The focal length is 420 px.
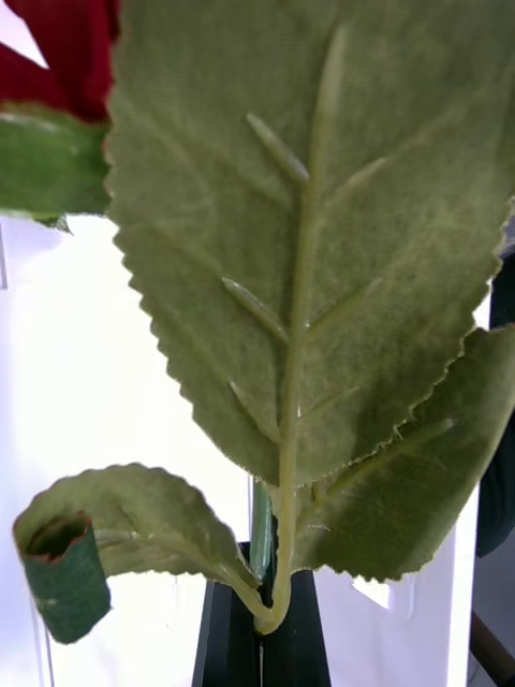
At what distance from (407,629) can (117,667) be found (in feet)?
0.46

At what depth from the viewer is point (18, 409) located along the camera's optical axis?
164mm

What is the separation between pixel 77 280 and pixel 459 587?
20.6 cm

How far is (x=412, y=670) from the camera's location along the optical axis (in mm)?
193

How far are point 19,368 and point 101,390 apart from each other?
1.30 inches

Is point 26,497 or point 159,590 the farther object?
point 159,590

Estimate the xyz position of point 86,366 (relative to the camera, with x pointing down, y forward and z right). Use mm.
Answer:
(9, 177, -70)

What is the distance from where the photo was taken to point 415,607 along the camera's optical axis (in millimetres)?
190

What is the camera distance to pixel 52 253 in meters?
0.17

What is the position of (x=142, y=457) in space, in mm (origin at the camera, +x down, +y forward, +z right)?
(52, 195, -51)

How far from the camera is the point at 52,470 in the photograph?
0.17 m

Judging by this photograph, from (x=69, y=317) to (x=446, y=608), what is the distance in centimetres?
20.1

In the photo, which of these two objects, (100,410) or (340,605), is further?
(340,605)

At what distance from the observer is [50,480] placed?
174mm

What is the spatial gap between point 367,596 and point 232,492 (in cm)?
8.6

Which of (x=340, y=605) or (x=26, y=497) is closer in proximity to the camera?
(x=26, y=497)

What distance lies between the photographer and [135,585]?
201mm

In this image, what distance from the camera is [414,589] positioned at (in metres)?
0.19

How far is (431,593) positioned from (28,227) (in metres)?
0.23

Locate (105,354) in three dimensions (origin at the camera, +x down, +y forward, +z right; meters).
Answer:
(0.004, 0.181, -0.063)

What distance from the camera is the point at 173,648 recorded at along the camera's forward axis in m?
0.22
